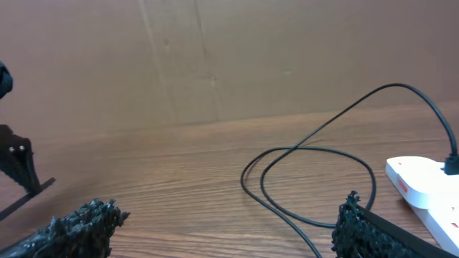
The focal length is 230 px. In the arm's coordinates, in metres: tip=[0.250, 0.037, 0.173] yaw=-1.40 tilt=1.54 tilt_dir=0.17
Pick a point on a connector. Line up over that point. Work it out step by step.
Connector: pixel (453, 157)
Where the gripper would land: below the image
Error right in the image ≈ 0.226 m
Error up in the image ≈ 0.140 m
Image right, in the arm's axes = (cos(yaw), sin(yaw)) = (cos(-1.40), sin(-1.40)) = (0.170, -0.985)
Image up, in the arm's axes = (-sin(yaw), cos(yaw)) = (0.985, 0.170)
Move = error right × image right + error up × image up = 0.226 × (0.170, -0.985) + 0.140 × (0.985, 0.170) = (0.176, -0.199) m
New position = tip + move = (0.250, 0.037) + (0.176, -0.199) = (0.426, -0.162) m
Distance to move = √(0.176² + (-0.199)²) = 0.266 m
Already lined up (within 0.02 m)? 0.266 ≥ 0.02, so no
